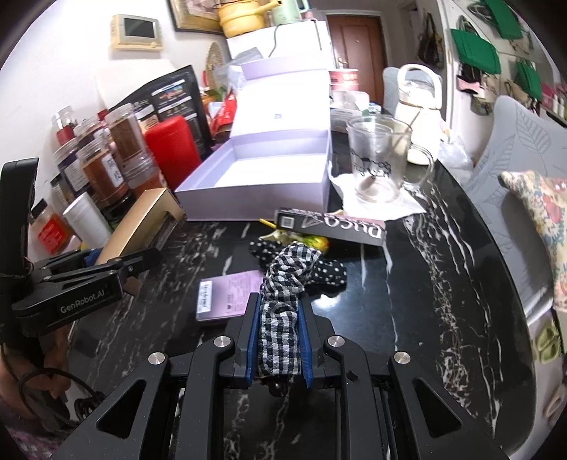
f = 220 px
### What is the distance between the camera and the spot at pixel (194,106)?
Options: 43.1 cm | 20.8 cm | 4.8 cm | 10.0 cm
43.1 cm

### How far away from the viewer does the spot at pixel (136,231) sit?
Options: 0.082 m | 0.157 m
0.157 m

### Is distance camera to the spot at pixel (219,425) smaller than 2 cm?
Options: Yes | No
No

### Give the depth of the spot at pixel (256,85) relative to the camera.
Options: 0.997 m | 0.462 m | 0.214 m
0.462 m

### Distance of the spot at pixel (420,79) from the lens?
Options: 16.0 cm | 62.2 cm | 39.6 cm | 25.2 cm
25.2 cm

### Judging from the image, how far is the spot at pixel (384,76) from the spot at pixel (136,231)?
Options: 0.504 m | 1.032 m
1.032 m

